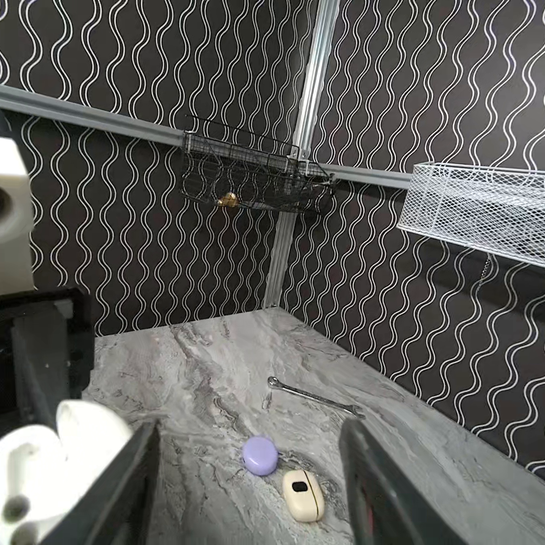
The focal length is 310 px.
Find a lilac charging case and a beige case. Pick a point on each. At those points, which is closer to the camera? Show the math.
Lilac charging case: at (258, 449), depth ≈ 40.9 cm
Beige case: at (304, 496), depth ≈ 35.6 cm
Depths: 35.6 < 40.9
Closer: beige case
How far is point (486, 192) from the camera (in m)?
0.506
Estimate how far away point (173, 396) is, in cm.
49.8
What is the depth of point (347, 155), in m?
0.776
